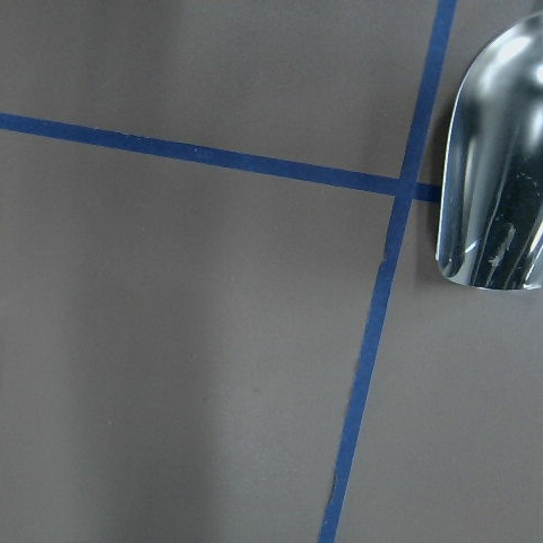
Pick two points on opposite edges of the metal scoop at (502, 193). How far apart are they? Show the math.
True size ~ 13.5 cm
Opposite edges: (502, 34), (502, 289)
Size in the image = 289 - 34 = 255 px
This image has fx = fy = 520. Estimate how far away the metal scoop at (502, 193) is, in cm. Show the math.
Depth = focal length * true size / size in the image = 520 * 13.5 / 255 = 27.5 cm
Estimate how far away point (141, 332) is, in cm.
33.3
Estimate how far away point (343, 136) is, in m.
0.31
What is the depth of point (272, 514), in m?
0.34
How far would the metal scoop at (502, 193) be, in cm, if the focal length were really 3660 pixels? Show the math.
Depth = focal length * true size / size in the image = 3660 * 13.5 / 255 = 193.8 cm
